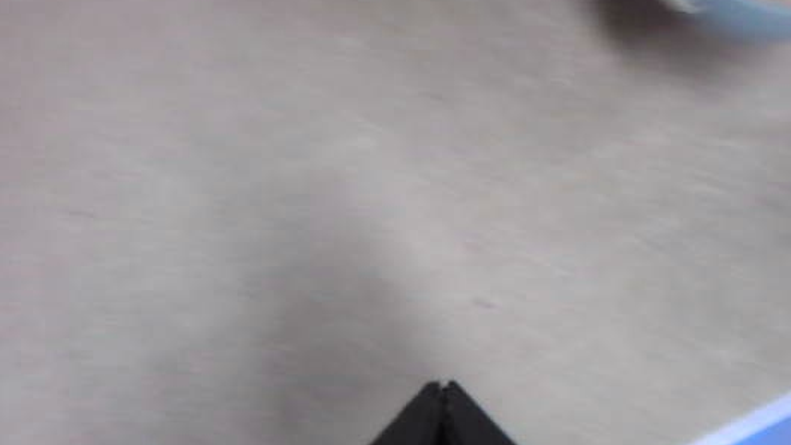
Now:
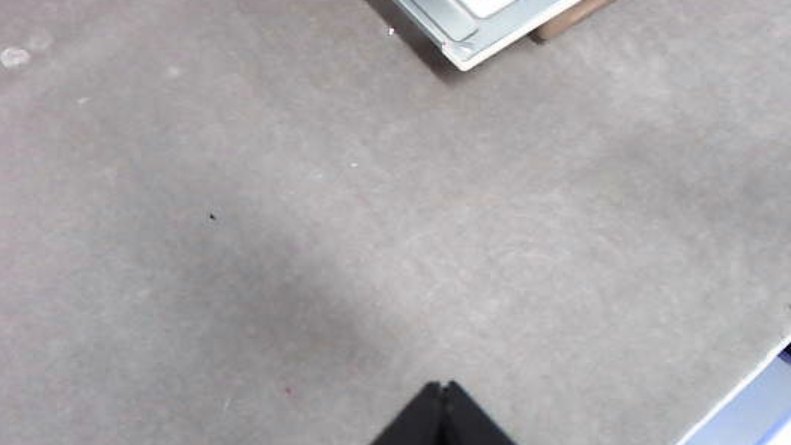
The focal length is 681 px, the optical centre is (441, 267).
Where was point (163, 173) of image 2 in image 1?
[397, 54]
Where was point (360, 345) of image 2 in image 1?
[539, 228]
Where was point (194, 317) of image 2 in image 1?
[403, 173]
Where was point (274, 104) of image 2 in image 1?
[500, 18]
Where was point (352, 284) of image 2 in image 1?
[541, 178]
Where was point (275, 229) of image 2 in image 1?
[483, 119]
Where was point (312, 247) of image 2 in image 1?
[512, 140]
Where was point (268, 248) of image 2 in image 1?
[474, 133]
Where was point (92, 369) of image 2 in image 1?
[313, 192]
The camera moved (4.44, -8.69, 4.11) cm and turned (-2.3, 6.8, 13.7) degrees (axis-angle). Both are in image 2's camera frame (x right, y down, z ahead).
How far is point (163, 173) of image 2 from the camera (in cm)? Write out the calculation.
In image 1: (397, 54)
Lens distortion: small
With the camera's turn undone = (397, 54) rotated by (2.3, -6.8, -13.7) degrees = (260, 46)
Parallax in y = 46 − 173 = -127 px
Pixels from centre = 46 − 267 = -221 px
Depth = (focal length × move down − pixels from centre × move ahead) / parallax = (681 × (-8.69) − (-221) × 4.11) / (-127) = (-5917.89 − (-908.31)) / (-127) = -5009.58 / (-127) = 39.4 cm
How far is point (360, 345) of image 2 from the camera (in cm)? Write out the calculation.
In image 1: (539, 228)
Lens distortion: small
With the camera's turn undone = (539, 228) rotated by (2.3, -6.8, -13.7) degrees = (443, 189)
Parallax in y = 189 − 345 = -156 px
Pixels from centre = 189 − 267 = -78 px
Depth = (focal length × move down − pixels from centre × move ahead) / parallax = (681 × (-8.69) − (-78) × 4.11) / (-156) = (-5917.89 − (-320.58)) / (-156) = -5597.31 / (-156) = 35.9 cm
